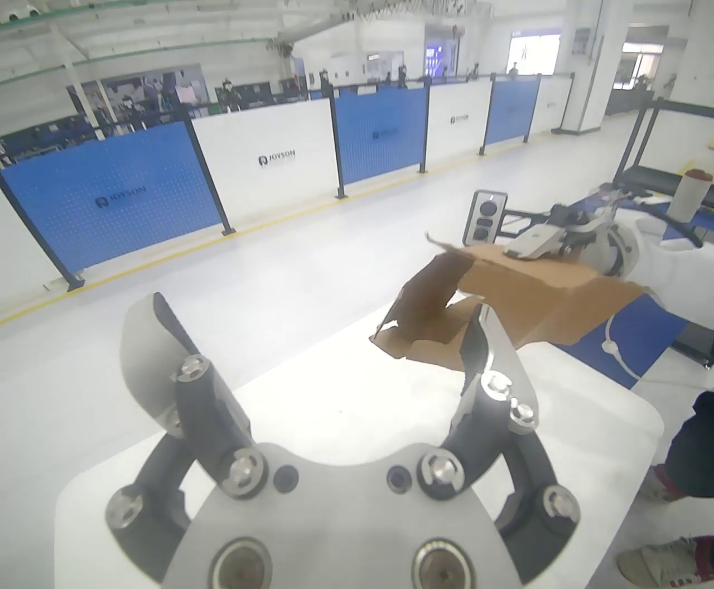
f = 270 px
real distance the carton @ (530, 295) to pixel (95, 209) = 325 cm.
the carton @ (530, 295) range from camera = 16 cm.
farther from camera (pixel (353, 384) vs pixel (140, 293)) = Pixel (140, 293).
